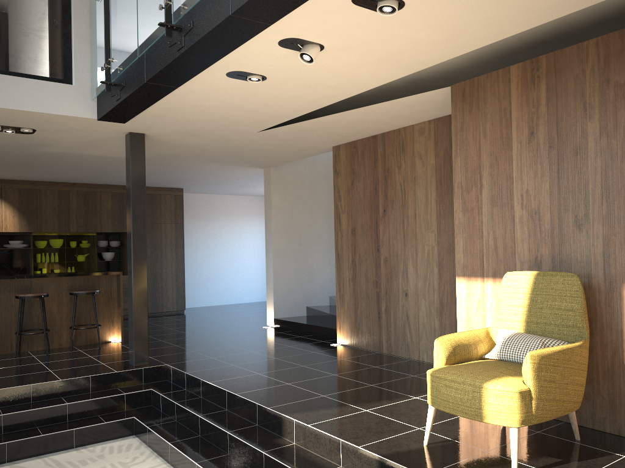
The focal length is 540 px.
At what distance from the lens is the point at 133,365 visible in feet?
20.3

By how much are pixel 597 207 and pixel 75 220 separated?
937 cm

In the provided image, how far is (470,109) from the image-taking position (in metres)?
4.55

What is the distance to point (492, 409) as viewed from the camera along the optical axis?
309 cm

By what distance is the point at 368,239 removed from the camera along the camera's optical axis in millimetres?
6816

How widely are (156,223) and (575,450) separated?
9.54 m

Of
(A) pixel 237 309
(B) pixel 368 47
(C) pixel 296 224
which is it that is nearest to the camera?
(B) pixel 368 47

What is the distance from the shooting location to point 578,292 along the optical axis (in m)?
3.56

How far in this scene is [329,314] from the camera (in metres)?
8.22

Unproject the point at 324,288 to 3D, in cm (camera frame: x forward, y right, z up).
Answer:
(942, 21, -82)

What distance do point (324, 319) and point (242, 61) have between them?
5.16 metres

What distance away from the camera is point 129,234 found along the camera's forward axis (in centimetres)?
625

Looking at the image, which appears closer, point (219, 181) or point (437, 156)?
point (437, 156)

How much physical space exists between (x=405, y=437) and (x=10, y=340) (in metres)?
5.86

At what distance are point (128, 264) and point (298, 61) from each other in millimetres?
3448

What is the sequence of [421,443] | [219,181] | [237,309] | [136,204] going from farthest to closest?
[237,309] → [219,181] → [136,204] → [421,443]

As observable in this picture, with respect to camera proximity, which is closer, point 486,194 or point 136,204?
point 486,194

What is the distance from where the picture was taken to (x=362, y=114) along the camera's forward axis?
5.65m

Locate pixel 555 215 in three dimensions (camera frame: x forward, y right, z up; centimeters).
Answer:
(394, 177, 19)

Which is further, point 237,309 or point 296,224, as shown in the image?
point 237,309

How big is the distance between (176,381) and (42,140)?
11.0 ft

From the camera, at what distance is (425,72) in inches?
210

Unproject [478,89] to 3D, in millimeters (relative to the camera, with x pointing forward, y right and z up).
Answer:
(4481, 1372, 1257)
